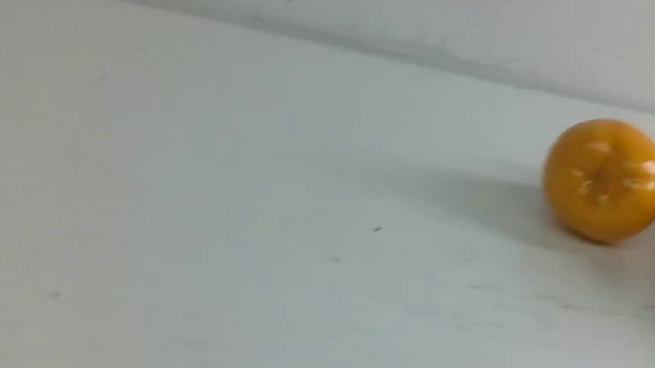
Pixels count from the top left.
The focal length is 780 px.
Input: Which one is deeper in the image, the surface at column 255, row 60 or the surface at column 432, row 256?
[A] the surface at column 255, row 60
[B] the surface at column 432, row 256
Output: A
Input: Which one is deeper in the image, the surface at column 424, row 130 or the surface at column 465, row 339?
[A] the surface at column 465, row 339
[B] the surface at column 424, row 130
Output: B
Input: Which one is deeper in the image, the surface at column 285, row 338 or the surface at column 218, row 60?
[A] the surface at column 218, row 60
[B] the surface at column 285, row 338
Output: A
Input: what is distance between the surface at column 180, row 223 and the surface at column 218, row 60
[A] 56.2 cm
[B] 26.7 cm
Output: B
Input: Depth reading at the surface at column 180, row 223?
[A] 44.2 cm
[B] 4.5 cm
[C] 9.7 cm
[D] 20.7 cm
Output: A
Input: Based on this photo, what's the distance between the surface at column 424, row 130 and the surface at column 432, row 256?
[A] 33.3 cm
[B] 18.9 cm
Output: B
